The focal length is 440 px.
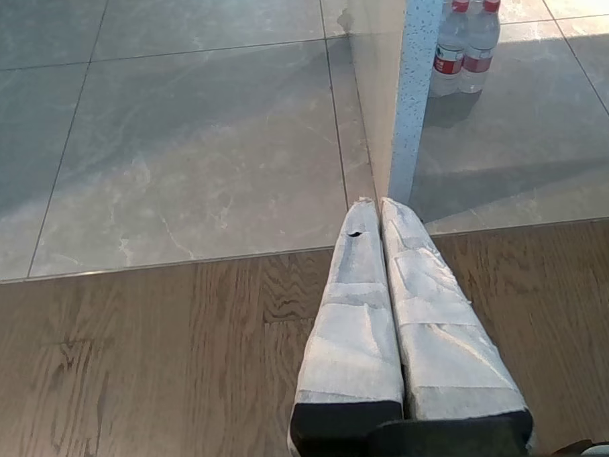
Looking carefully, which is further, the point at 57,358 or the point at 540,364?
the point at 57,358

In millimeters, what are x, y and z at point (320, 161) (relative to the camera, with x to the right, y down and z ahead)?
(35, -144, 945)

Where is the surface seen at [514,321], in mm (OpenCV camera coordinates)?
(363, 161, 726)

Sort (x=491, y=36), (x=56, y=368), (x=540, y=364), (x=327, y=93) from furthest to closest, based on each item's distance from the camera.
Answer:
1. (x=327, y=93)
2. (x=491, y=36)
3. (x=56, y=368)
4. (x=540, y=364)

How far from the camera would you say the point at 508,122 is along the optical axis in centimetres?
95.4

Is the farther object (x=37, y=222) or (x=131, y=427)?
(x=37, y=222)

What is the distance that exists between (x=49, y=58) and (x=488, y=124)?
1.135 meters

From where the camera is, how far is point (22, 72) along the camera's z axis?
1185mm

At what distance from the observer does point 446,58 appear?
3.050 ft

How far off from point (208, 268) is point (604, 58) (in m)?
1.074

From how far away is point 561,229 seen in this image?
805 millimetres

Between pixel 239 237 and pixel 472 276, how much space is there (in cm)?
44.8

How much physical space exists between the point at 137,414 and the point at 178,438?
0.080m

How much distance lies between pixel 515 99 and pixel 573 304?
0.507m

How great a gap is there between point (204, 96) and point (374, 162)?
18.98 inches

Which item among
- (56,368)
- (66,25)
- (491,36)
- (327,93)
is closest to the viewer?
(56,368)

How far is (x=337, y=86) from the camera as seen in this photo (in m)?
1.062

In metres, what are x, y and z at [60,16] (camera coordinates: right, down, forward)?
(-0.695, -0.606, 1.310)

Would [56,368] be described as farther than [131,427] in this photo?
Yes

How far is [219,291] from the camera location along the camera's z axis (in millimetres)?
807

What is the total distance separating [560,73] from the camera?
1.022 meters

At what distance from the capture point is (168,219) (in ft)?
2.949

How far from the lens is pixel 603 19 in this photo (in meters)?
1.111
